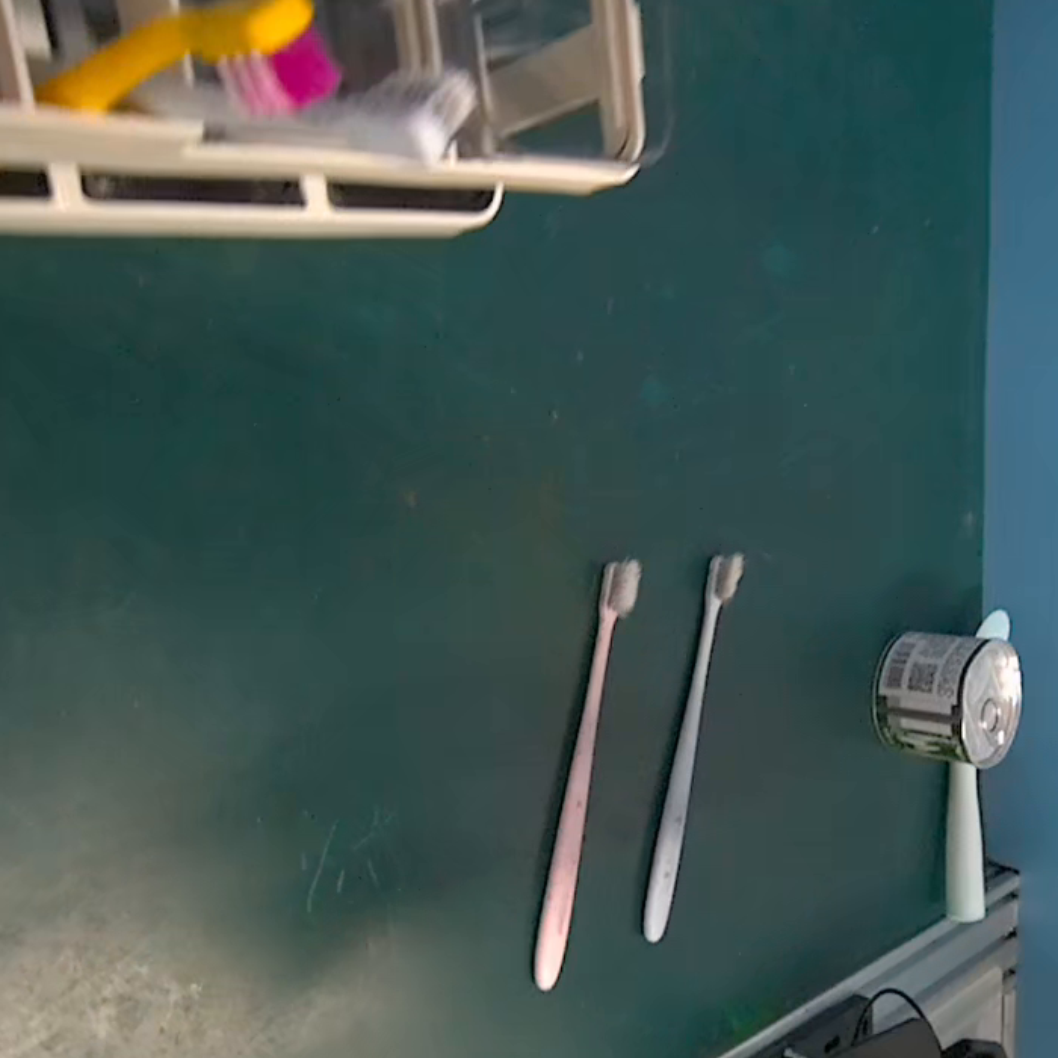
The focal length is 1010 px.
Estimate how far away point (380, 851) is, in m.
0.40
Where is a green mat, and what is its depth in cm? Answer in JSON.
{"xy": [23, 561], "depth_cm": 30.3}
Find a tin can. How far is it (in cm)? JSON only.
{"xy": [952, 694], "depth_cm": 59.8}
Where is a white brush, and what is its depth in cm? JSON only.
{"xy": [683, 750], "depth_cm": 51.0}
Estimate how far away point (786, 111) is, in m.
0.53
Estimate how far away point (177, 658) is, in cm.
33.7
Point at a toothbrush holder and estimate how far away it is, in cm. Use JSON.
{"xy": [114, 210], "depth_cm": 29.7}
